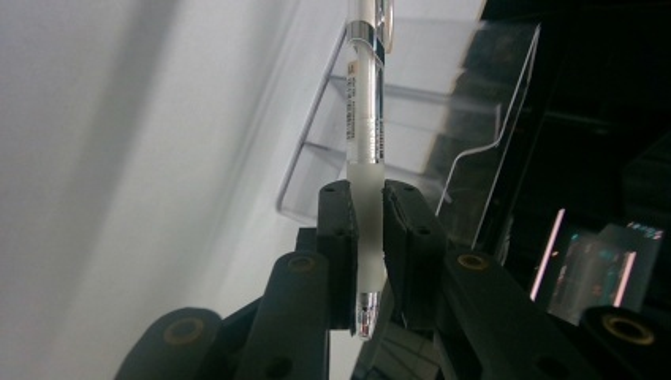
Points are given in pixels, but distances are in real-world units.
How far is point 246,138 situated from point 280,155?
0.029 meters

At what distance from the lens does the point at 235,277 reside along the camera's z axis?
18.2 centimetres

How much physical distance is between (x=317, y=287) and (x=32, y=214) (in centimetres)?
9.1

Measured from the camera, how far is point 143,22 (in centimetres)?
10.8

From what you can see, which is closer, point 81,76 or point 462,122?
point 81,76

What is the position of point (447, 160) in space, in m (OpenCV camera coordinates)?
(0.051, -0.013, 0.157)

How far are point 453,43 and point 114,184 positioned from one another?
0.523ft

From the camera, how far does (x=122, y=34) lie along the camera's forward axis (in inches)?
4.09

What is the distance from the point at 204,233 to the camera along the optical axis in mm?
155

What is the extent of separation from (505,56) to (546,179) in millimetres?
1932

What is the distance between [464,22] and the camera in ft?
0.557

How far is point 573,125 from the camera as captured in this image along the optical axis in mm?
1832

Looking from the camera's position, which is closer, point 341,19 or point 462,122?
point 462,122

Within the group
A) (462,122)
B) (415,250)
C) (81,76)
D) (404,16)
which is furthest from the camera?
(404,16)

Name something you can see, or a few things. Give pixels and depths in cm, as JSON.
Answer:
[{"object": "holder", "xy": [443, 119], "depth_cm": 16.2}, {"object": "pen", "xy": [366, 119], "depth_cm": 8.6}]

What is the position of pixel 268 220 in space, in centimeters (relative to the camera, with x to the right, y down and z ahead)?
(-3.7, 1.7, 19.2)

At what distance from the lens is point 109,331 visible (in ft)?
0.423

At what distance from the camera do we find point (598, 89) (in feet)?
5.286
